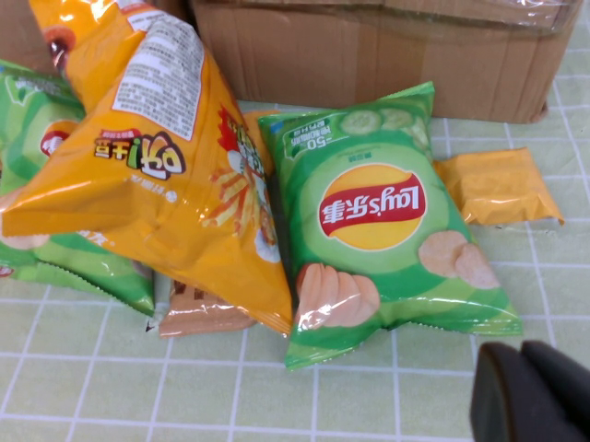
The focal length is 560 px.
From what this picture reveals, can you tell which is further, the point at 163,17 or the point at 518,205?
the point at 518,205

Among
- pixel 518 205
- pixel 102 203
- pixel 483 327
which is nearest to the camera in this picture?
pixel 102 203

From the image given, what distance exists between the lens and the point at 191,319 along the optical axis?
0.362 metres

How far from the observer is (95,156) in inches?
10.53

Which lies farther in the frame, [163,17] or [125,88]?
[163,17]

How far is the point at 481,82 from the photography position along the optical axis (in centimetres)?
43.0

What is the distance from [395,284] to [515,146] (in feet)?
0.632

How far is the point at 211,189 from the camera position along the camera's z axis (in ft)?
0.977

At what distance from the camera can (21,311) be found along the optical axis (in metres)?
0.386

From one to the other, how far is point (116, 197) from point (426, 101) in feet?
0.807

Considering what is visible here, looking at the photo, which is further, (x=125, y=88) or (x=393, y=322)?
(x=393, y=322)

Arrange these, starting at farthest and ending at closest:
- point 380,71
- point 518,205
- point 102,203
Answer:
point 380,71, point 518,205, point 102,203

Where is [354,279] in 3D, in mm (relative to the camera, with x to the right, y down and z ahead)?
(36, 27, 329)

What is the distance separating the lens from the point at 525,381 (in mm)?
96

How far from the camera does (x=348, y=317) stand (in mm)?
329

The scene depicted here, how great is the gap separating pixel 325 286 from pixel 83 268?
6.06 inches

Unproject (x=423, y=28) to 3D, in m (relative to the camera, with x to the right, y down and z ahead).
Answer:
(0.093, -0.147, 0.401)

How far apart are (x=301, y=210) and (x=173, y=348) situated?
0.122 metres

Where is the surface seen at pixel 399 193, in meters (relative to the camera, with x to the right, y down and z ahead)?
(0.067, -0.025, 0.351)

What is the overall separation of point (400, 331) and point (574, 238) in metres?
0.143

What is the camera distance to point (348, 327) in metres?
0.331

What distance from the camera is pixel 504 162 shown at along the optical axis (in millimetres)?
402

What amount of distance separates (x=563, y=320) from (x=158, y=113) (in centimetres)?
27.5
